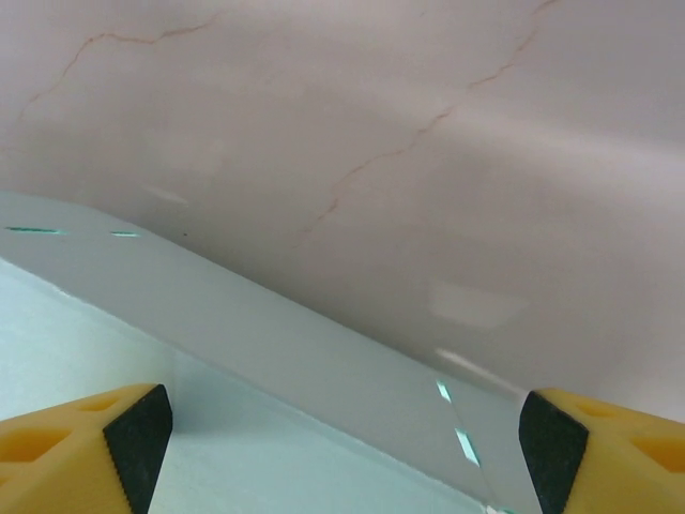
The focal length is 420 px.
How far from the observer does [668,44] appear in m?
0.161

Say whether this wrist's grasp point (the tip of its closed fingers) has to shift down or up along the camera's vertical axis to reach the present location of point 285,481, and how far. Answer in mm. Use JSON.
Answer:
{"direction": "down", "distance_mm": 19}

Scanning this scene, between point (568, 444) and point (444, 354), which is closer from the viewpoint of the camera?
point (568, 444)

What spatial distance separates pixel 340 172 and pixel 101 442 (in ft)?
0.502

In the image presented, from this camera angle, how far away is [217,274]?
0.633 feet

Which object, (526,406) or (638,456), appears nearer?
(638,456)

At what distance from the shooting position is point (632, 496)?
0.199ft

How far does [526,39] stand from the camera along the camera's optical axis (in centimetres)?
17.2

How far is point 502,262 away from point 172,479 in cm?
15.1

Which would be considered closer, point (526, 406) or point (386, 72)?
point (526, 406)

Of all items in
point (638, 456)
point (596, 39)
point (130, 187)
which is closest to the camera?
point (638, 456)

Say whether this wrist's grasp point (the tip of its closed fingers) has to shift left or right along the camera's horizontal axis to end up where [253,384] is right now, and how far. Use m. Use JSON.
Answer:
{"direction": "left", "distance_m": 0.021}

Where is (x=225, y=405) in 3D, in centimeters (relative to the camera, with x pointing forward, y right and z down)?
(9.8, -2.7, 3.5)

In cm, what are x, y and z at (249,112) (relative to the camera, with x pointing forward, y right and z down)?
(20.5, -4.4, -7.1)

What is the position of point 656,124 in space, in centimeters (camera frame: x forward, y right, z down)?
(16.6, 12.6, -5.3)

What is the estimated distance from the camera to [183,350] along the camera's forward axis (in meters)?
0.098

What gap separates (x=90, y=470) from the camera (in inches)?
2.64

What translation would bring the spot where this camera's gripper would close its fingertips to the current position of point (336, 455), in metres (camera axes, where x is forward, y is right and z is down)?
(0.000, -0.002, 0.011)

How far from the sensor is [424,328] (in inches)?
7.91

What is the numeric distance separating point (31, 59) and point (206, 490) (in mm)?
252

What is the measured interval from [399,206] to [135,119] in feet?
0.482

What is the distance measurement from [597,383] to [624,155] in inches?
3.91

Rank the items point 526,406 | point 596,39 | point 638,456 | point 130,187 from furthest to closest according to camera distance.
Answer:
point 130,187, point 596,39, point 526,406, point 638,456

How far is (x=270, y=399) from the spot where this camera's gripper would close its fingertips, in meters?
0.017

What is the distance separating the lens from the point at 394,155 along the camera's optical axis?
192 mm

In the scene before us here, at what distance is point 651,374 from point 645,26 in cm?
14.2

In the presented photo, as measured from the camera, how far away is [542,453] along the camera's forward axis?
8.6cm
